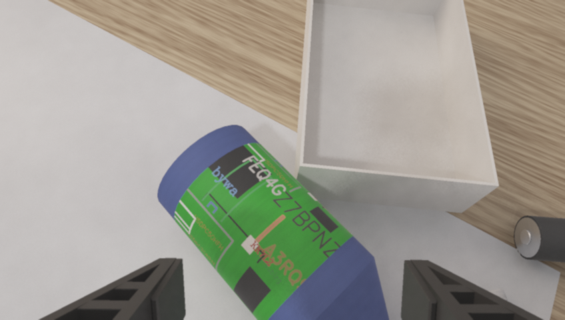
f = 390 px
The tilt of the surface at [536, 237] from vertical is 0°.
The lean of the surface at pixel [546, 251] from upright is 38°.
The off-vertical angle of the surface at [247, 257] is 54°.
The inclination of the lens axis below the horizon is 62°.
